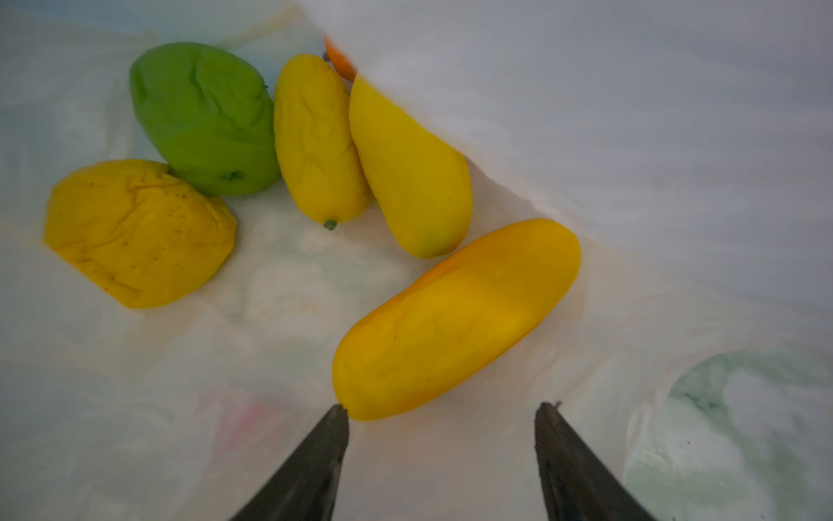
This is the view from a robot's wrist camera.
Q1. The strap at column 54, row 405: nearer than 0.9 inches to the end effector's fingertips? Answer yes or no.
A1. not visible

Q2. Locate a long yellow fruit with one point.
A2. column 454, row 320

